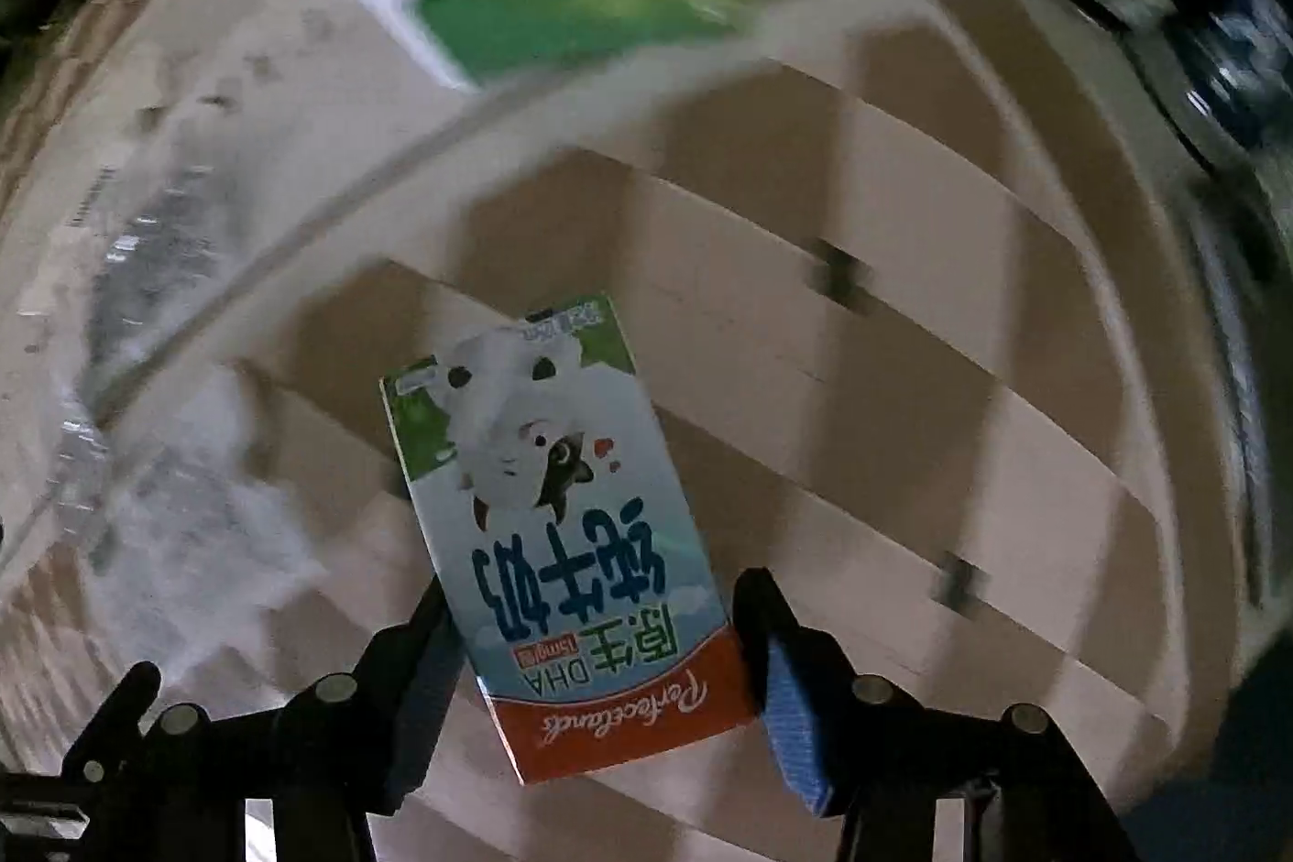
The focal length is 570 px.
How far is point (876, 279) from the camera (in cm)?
13.0
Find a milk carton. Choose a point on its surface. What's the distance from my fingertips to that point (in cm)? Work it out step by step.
Where the fingertips would meet: at (608, 589), depth ≈ 12.9 cm
Milk carton: at (562, 536), depth ≈ 10.1 cm
Forward = object depth − fingertip depth = 10.1 − 12.9 = -2.8 cm
Right of the fingertips ≈ -0.9 cm
Down from the fingertips ≈ -1.8 cm
Total distance = √(forward² + right² + down²) = √((-2.8)² + (-0.9)² + (-1.8)²) = 3.4 cm
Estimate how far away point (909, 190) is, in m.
0.13
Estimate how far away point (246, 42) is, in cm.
16.6
